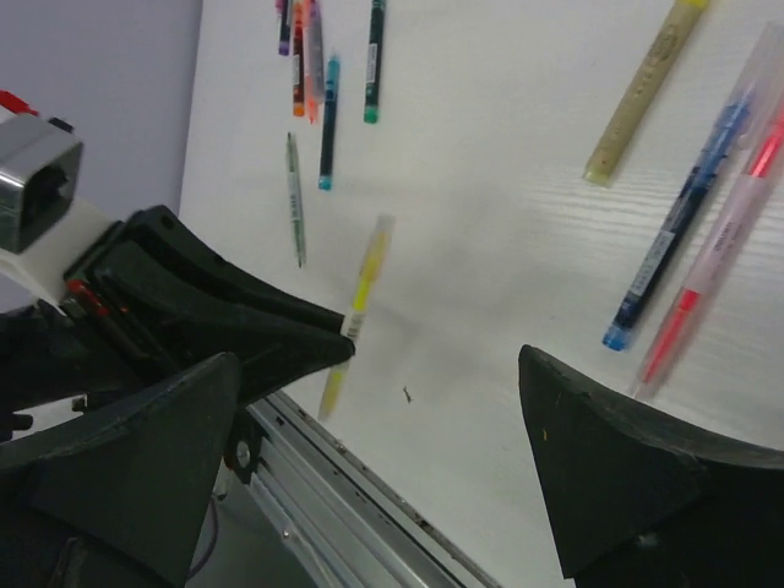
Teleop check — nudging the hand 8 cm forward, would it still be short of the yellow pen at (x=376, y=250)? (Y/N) Y
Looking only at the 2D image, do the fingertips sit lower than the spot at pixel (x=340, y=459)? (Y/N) N
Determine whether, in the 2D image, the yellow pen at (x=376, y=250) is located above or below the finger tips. Above
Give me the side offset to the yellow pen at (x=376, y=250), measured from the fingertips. Left by 0.7 cm
